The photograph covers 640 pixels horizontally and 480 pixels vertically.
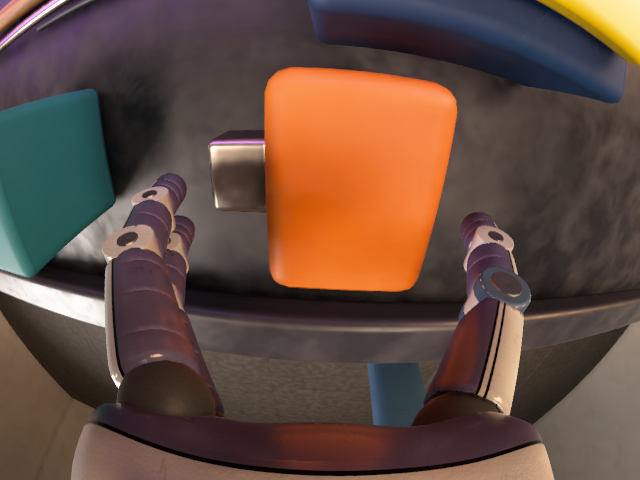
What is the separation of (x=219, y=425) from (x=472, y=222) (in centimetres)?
12.6

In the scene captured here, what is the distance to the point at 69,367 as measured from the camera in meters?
2.290

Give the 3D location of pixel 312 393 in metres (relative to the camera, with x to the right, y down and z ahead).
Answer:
(-0.058, 1.179, 1.941)

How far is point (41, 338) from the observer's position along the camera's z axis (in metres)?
2.028

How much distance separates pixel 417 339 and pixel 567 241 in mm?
185

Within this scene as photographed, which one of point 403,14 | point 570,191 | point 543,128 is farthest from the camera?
point 570,191

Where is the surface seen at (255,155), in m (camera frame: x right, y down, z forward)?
(-0.023, -0.030, 0.096)

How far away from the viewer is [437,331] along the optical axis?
0.215m

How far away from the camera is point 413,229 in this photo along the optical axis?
0.090 metres

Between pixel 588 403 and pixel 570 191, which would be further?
pixel 588 403

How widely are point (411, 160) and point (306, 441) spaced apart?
0.075 m

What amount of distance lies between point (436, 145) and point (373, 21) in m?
0.049

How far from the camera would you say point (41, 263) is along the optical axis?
4.40 inches

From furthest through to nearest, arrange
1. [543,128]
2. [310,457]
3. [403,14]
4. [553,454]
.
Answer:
[553,454]
[543,128]
[403,14]
[310,457]

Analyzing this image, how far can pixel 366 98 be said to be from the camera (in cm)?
6.9

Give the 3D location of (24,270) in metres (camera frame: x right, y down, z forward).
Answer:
(-0.174, 0.018, 0.099)

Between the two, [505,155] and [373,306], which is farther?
[373,306]

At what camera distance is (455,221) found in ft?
0.653

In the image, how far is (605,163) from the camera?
15.9cm

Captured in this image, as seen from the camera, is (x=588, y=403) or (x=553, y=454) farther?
(x=553, y=454)

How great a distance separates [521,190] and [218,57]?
0.787 feet

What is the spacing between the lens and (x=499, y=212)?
19.3 centimetres

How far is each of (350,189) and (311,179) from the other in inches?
0.48
